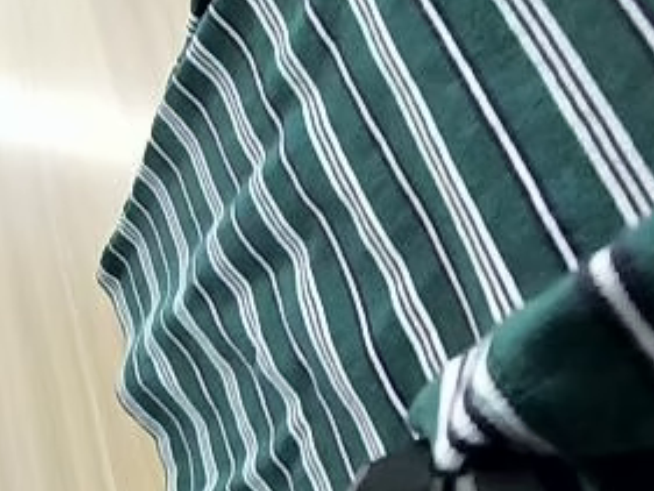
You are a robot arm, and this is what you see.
**Question:** Depth comparison between point x=322, y=322 and point x=475, y=105: which is farther?
**Answer:** Point x=322, y=322.

**Question:** Can you tell how far point x=327, y=184 is from the camera?
**Answer:** ~17.4 cm.

**Question:** What's the length of the vector from point x=327, y=184 to point x=322, y=322?
**Answer:** ~3.3 cm.

**Question:** Which is the more distant of point x=189, y=252 and point x=143, y=301?
**Answer:** Point x=143, y=301.

**Question:** What distance separates point x=189, y=406 from the camera?
**Answer:** ~25.8 cm.

**Question:** From where this photo was taken, how far away is point x=192, y=394?
**Answer:** ~25.4 cm.

**Question:** Give me the direct distance from point x=475, y=105 to point x=143, y=301.
**Answer:** ~19.6 cm.

